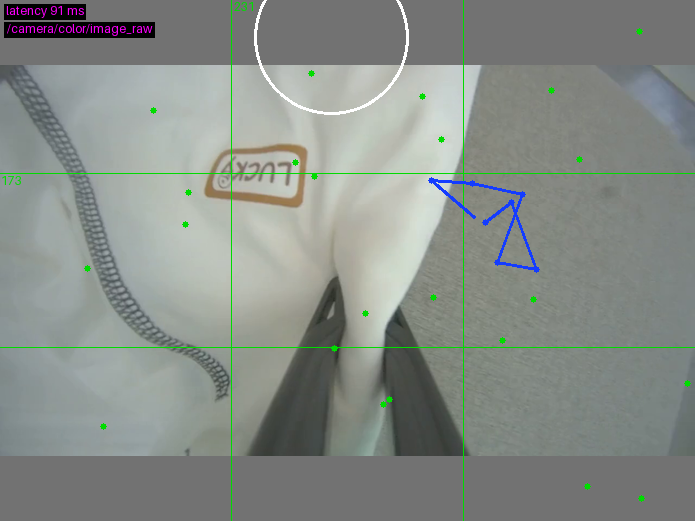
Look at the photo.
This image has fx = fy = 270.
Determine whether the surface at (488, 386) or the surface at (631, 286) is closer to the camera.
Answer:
the surface at (488, 386)
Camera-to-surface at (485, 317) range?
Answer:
about 13.9 cm
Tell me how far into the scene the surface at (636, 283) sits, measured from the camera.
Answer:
about 17.4 cm
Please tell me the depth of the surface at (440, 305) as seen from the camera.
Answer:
about 13.3 cm
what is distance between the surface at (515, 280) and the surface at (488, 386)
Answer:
about 5.9 cm
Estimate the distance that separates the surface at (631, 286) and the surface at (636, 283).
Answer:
about 0.7 cm
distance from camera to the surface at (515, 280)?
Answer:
about 14.7 cm
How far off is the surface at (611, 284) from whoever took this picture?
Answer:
about 16.8 cm
